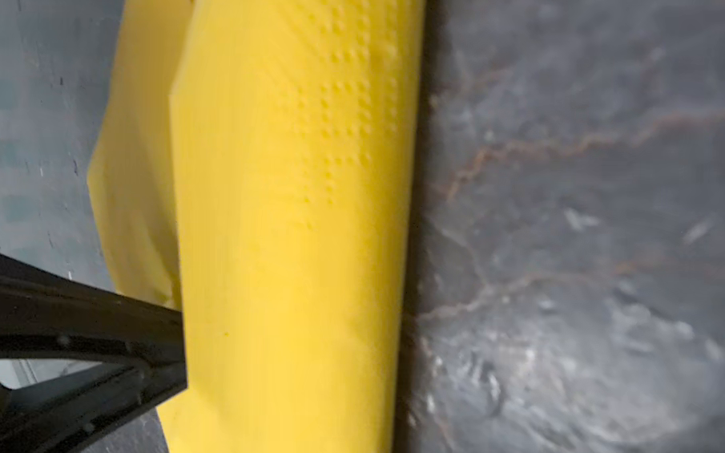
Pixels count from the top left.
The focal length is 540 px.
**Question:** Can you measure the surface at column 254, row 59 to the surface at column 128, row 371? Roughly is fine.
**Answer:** My estimate is 9 cm.

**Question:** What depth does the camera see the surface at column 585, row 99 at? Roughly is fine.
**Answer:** It's about 6 cm away.

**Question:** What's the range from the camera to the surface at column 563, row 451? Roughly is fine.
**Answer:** About 6 cm.

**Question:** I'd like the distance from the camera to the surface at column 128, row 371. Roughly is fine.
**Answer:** Around 14 cm.

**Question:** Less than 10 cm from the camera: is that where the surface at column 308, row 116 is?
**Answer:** yes

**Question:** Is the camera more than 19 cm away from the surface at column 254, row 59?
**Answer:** no

